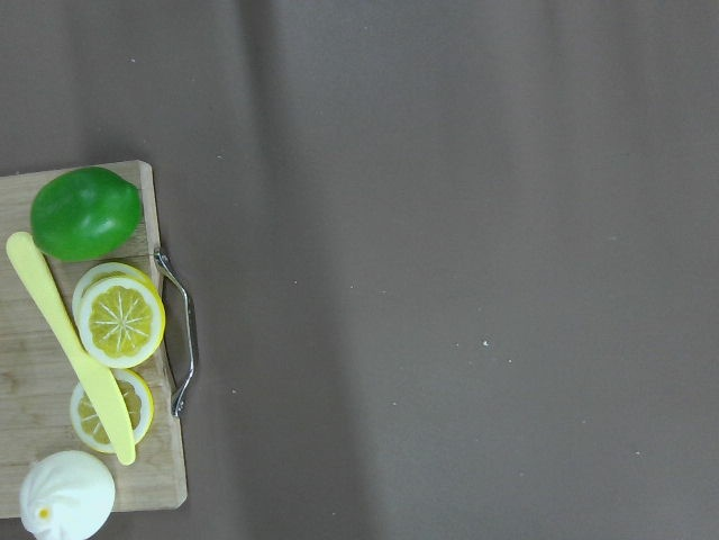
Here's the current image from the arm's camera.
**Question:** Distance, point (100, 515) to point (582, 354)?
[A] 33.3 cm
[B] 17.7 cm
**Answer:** [A] 33.3 cm

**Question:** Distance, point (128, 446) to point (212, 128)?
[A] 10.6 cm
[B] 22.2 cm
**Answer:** [B] 22.2 cm

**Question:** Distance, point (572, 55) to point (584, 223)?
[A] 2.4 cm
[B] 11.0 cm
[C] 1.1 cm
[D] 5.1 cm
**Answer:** [B] 11.0 cm

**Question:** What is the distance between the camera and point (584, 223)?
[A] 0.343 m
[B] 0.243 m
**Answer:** [A] 0.343 m

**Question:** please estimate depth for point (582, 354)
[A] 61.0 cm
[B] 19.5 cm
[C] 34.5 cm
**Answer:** [C] 34.5 cm

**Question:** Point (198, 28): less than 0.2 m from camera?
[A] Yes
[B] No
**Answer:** [B] No

